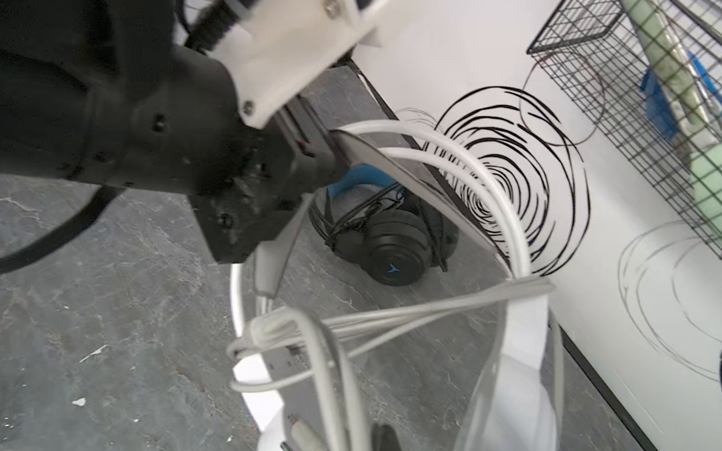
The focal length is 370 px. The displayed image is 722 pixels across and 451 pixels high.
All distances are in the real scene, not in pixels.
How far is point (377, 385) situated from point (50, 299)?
1.237 ft

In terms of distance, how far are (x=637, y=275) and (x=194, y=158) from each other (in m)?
0.57

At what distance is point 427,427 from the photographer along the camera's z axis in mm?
442

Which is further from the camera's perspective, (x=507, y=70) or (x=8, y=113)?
(x=507, y=70)

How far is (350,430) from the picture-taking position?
0.08 metres

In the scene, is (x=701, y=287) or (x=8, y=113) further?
(x=701, y=287)

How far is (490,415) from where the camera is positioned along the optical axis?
0.15 metres

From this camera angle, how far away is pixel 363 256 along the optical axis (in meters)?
0.48

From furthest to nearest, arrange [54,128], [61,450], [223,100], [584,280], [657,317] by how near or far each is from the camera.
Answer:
1. [584,280]
2. [657,317]
3. [61,450]
4. [223,100]
5. [54,128]

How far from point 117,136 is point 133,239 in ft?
1.30

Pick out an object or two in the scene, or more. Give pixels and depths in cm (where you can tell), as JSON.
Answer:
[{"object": "white plastic over-ear headset", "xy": [525, 351], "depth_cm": 17.4}, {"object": "thin white cable", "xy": [348, 380]}]

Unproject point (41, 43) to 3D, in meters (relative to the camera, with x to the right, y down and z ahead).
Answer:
(-0.069, -0.037, 0.080)

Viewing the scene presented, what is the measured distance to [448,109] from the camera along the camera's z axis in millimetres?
669

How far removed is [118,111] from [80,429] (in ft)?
1.22

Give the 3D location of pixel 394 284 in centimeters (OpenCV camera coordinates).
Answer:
(4.4, 7.5, 50.1)

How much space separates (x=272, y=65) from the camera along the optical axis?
0.489ft

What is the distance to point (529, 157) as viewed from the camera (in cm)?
57.7

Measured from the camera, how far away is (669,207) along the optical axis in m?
0.45
